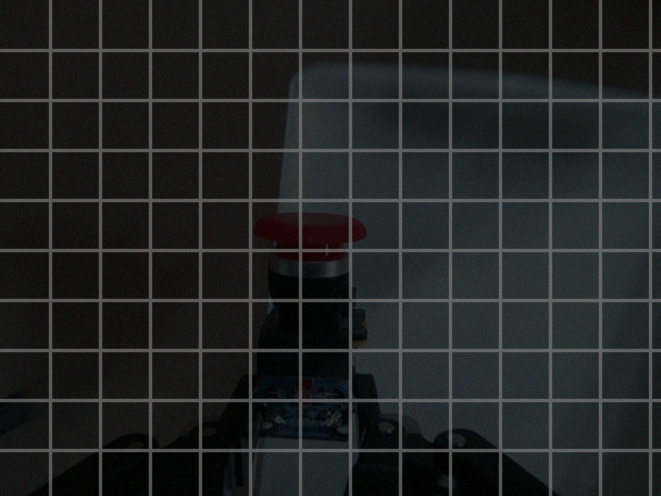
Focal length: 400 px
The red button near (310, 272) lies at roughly 13 cm from the camera.
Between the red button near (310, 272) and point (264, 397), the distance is 5 cm.
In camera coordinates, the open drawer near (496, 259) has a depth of 32 cm.
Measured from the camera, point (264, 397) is 14 cm away.
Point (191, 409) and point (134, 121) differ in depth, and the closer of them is point (134, 121).
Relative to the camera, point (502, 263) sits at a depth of 32 cm.
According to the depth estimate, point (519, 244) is 31 cm from the camera.
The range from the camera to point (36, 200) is 32 cm.
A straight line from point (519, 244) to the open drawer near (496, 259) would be 2 cm long.
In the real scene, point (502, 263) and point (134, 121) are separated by 31 cm, point to point.
